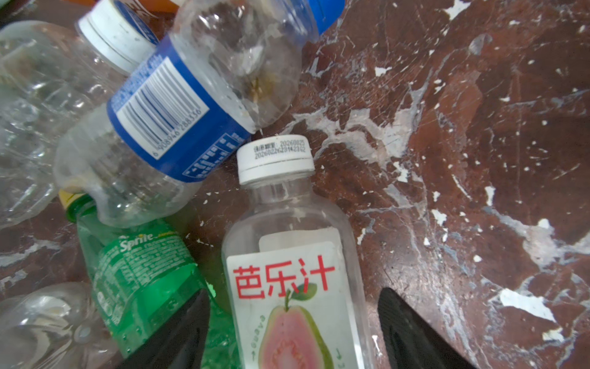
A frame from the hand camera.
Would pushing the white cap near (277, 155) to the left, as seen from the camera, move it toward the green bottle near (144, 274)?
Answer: yes
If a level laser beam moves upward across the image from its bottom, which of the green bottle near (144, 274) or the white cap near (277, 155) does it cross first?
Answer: the green bottle
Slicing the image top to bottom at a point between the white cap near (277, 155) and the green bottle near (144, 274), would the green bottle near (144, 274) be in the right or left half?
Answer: left
